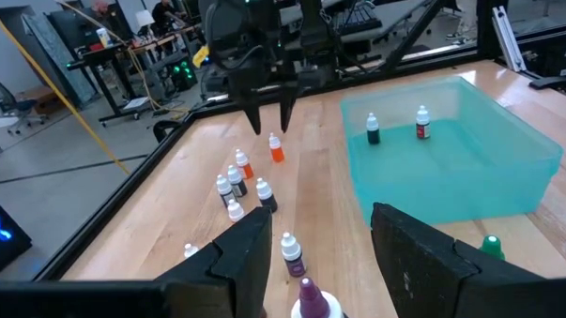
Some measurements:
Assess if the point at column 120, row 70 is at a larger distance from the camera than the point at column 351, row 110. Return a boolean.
True
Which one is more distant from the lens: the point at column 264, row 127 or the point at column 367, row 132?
The point at column 264, row 127.
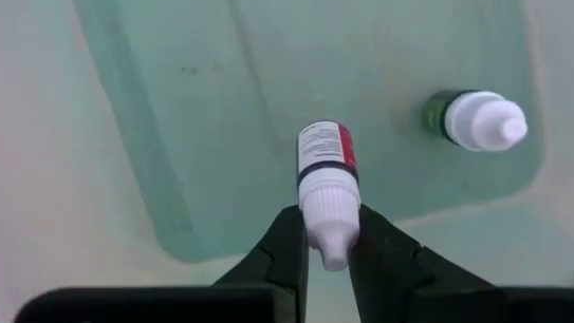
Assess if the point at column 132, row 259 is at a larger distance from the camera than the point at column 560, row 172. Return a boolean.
True
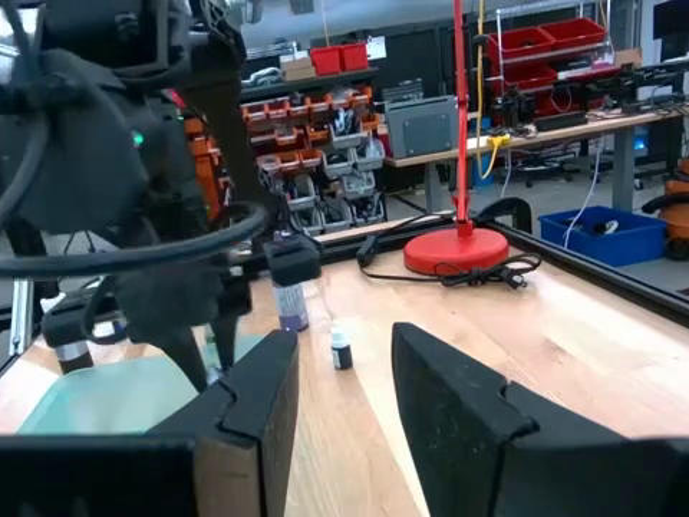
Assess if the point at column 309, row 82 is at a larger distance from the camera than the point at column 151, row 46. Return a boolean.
True
